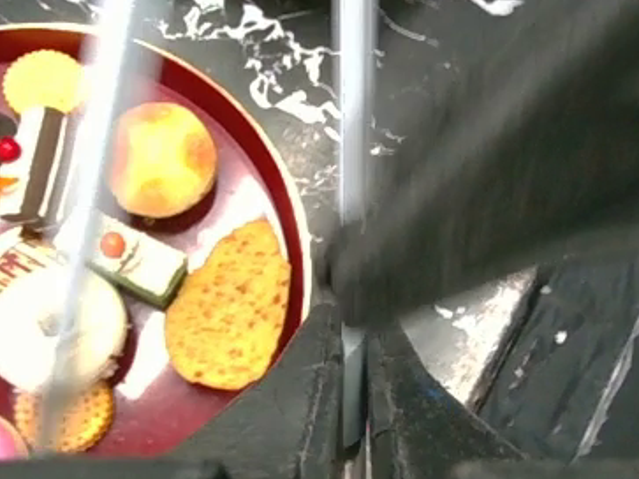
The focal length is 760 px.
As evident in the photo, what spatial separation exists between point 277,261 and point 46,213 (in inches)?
4.97

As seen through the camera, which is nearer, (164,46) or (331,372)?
(331,372)

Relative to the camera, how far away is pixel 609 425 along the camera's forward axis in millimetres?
447

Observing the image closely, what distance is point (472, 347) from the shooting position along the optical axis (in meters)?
0.455

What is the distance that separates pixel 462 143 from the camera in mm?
71

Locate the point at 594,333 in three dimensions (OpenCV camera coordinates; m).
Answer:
(0.171, 0.058, 0.463)

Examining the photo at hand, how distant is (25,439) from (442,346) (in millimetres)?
234

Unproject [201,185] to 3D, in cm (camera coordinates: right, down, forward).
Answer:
(-6.5, -3.0, 43.0)

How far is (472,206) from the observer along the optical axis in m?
0.073

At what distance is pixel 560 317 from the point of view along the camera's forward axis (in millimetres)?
464

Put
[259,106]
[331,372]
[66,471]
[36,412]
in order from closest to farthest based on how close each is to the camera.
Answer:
1. [66,471]
2. [331,372]
3. [36,412]
4. [259,106]

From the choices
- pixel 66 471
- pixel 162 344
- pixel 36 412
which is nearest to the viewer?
pixel 66 471

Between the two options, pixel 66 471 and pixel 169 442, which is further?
pixel 169 442

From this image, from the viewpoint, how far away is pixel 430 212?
73 mm

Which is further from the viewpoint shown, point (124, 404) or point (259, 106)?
point (259, 106)

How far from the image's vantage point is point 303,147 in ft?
1.567

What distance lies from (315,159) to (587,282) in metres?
0.187

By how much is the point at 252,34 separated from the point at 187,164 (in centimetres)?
11.8

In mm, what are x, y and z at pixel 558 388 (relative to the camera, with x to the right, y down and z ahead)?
(145, 90, 452)

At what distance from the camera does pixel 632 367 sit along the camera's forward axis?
458 mm

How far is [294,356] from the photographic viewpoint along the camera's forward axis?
0.115 m
